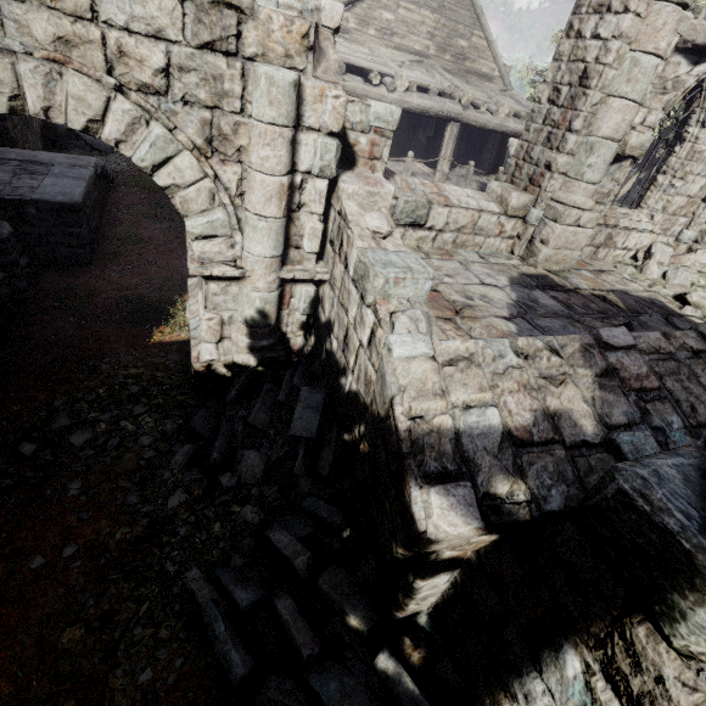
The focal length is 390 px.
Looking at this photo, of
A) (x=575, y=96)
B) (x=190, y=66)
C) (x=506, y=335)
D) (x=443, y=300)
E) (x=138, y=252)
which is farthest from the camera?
(x=138, y=252)

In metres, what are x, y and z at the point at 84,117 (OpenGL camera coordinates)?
(-2.58, 2.28, -3.83)

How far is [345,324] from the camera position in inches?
199

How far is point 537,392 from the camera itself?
8.73 feet

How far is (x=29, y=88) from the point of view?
11.8 ft

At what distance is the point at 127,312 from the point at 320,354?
13.1ft

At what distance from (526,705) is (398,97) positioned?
12818 millimetres

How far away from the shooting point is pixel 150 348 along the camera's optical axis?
6671 millimetres

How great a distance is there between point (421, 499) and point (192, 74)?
4452mm

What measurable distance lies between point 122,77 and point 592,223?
7790 millimetres

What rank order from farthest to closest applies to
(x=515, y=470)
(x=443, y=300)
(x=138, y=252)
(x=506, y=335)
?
1. (x=138, y=252)
2. (x=443, y=300)
3. (x=506, y=335)
4. (x=515, y=470)

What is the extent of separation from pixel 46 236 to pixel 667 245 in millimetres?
14009

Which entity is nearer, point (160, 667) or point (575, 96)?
point (160, 667)

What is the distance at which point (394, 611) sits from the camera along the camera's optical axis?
3203 mm

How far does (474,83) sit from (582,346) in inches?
567

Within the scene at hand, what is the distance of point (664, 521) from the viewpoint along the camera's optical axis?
5.19 ft

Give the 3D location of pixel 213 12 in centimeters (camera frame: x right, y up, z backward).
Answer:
(-131, 321, -366)

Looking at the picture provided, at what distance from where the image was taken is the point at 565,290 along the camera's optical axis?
7.07m

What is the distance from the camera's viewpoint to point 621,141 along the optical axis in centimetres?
703

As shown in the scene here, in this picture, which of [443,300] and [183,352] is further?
[183,352]

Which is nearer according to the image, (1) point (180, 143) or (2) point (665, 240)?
(1) point (180, 143)

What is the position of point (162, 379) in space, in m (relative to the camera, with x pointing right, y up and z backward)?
(-2.92, -0.40, -6.14)

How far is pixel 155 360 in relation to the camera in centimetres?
645
